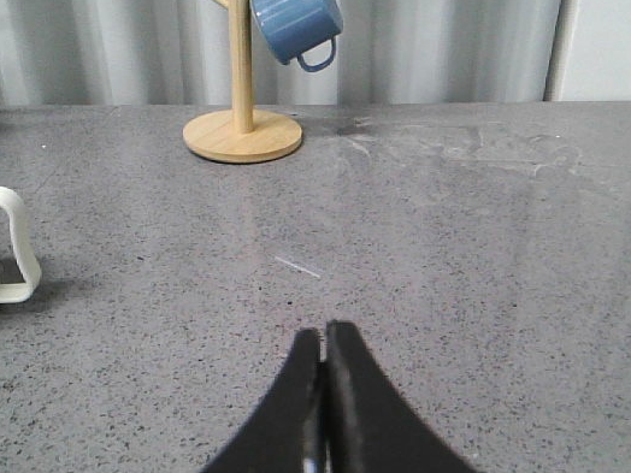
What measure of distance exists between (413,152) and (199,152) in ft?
0.71

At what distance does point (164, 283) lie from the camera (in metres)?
0.41

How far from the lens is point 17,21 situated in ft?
2.28

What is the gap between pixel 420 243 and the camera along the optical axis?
44.6 centimetres

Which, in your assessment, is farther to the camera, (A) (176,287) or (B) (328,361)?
(A) (176,287)

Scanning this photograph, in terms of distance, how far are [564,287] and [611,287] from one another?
0.102ft

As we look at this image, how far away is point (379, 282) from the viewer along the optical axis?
0.40 meters

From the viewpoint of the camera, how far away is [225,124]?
63.1 centimetres

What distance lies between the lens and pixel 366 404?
0.08 metres

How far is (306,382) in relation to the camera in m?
0.09

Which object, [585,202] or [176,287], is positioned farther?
[585,202]

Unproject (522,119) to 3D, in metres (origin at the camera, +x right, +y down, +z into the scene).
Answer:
(0.243, -0.137, 0.685)

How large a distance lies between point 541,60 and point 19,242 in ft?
2.08

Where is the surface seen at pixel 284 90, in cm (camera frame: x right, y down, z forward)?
(-3.9, -18.7, 74.8)

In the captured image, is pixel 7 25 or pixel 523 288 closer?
pixel 523 288

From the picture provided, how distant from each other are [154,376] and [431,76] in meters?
0.56

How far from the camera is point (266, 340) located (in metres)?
0.35

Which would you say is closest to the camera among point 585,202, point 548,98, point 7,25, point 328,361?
point 328,361

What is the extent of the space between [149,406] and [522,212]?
0.33m

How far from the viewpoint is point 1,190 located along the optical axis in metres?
0.34

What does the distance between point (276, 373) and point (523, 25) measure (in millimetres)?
576

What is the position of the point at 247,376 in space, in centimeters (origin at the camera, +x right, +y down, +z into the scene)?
(-3.7, 7.6, 32.8)

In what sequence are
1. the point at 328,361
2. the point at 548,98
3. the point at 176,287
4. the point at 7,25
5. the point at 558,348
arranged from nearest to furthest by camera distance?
1. the point at 328,361
2. the point at 558,348
3. the point at 176,287
4. the point at 7,25
5. the point at 548,98
